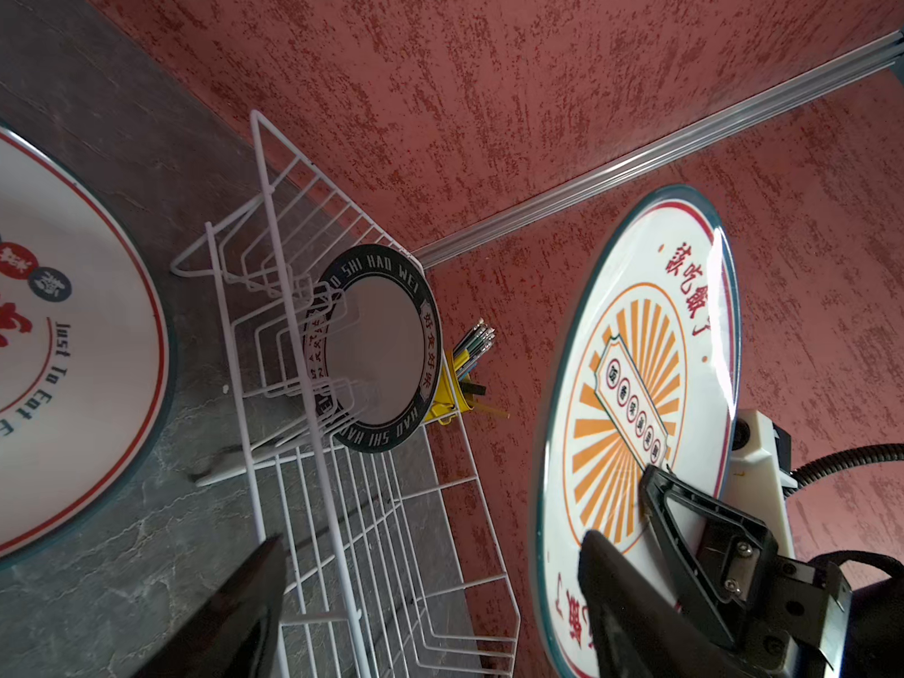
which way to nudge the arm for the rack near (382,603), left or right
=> left
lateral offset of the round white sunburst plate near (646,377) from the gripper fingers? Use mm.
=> right by 105 mm
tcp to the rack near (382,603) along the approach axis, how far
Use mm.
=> 182 mm
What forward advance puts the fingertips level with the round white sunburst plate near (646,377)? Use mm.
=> 94 mm
